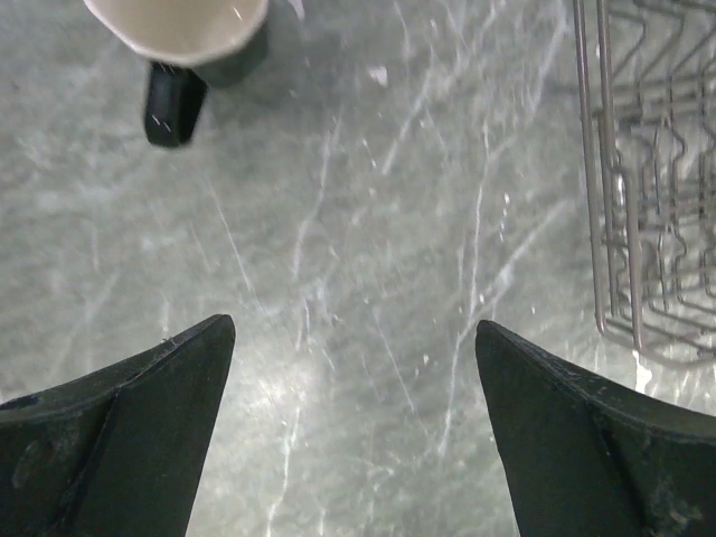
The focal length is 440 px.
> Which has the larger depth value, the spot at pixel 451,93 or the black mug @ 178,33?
That's the spot at pixel 451,93.
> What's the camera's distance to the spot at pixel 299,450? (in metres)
It's 0.360 metres away.
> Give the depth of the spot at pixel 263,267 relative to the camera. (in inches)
That's 12.8 inches.
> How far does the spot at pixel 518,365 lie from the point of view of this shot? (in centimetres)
I'd say 11.2 centimetres.
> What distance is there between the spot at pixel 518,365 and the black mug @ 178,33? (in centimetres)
Somewhere around 19.3 centimetres.
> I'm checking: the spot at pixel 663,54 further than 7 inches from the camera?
yes
